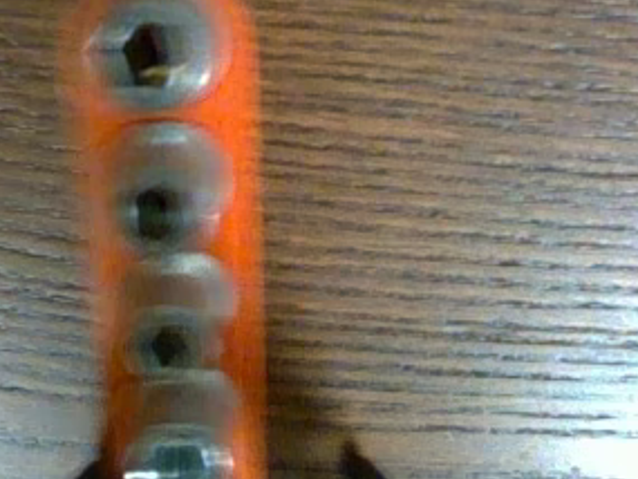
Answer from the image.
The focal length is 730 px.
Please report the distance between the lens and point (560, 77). Depth: 0.078 meters.
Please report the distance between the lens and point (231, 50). Depth: 0.072 meters.
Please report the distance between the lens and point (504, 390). Depth: 0.093 meters.
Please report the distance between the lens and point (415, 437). Depth: 0.094 meters.
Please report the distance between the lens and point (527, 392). Depth: 0.093 meters.
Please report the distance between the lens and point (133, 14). Depth: 0.064 meters.
